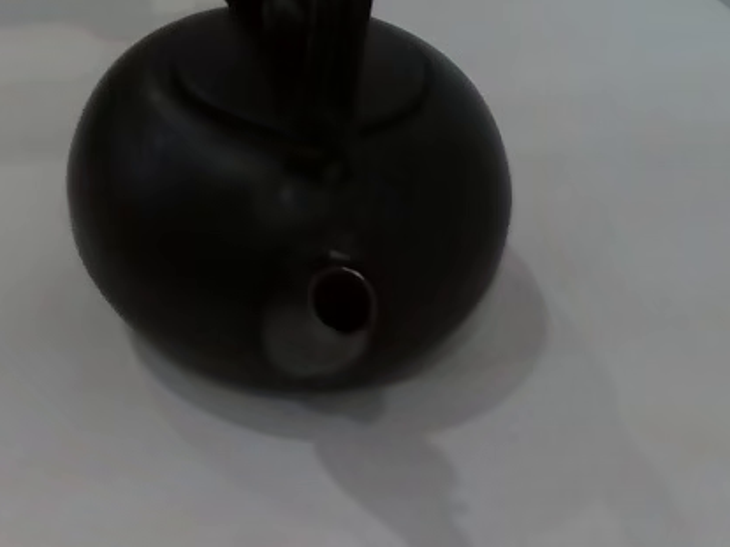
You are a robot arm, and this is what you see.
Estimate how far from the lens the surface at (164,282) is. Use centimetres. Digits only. 27.0
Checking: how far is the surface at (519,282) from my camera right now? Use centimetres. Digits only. 35.7
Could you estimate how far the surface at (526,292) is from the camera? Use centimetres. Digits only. 35.3
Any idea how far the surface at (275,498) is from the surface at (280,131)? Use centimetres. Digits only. 9.6
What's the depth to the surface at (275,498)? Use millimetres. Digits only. 282
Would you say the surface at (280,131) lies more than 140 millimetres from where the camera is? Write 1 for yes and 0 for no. 1
